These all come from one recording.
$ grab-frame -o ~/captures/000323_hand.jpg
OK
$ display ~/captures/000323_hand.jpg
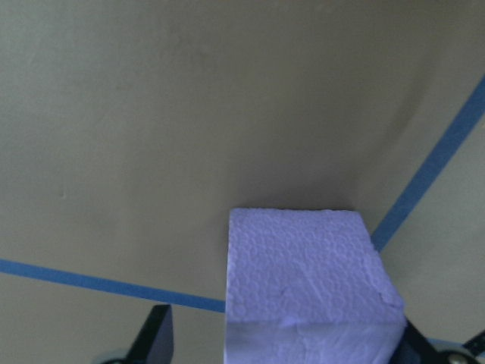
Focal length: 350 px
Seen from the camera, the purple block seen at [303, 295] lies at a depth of 0.118 m.
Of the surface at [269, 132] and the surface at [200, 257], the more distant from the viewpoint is the surface at [200, 257].
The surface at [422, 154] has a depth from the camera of 0.145 m.
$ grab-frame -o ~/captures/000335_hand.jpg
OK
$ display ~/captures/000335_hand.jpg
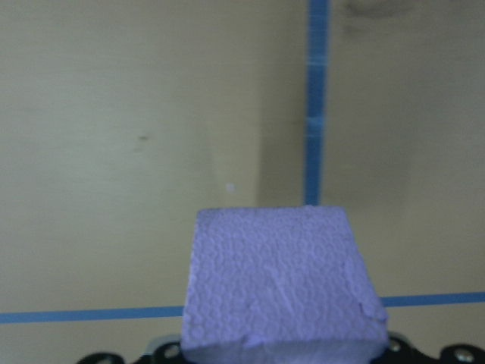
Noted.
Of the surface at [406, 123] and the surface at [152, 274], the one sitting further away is the surface at [152, 274].
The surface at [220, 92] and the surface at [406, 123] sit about 0.102 m from each other.
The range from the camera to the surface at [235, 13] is 0.164 m.
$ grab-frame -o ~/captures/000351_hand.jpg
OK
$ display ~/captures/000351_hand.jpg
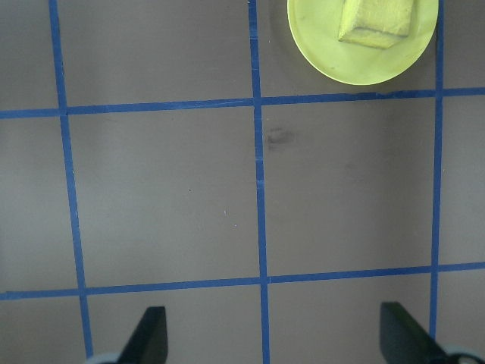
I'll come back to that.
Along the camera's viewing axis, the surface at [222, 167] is 0.456 m out.
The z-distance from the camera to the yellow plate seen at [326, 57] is 0.435 m.
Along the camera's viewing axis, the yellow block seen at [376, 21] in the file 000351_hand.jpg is 0.381 m out.
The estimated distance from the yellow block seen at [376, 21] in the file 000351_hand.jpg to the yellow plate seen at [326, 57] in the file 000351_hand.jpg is 0.072 m.
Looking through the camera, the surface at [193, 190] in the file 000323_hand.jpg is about 0.153 m away.
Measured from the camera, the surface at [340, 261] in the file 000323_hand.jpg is 0.133 m away.
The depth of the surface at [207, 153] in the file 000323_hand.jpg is 0.143 m.
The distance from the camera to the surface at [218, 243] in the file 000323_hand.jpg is 0.171 m.
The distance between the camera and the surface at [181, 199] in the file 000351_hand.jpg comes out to 0.460 m.
